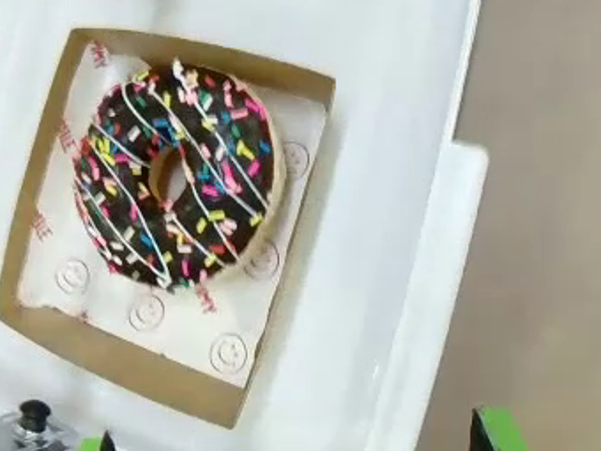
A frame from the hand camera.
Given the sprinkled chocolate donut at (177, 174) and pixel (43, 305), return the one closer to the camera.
the sprinkled chocolate donut at (177, 174)
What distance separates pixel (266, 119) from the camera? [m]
0.246 metres
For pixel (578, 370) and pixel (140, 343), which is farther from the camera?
pixel (140, 343)
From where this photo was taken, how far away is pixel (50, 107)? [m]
0.277 metres
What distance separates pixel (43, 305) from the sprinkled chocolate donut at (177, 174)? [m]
0.109 metres
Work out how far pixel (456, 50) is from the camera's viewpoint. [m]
0.244 metres
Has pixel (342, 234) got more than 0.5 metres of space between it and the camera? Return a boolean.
false
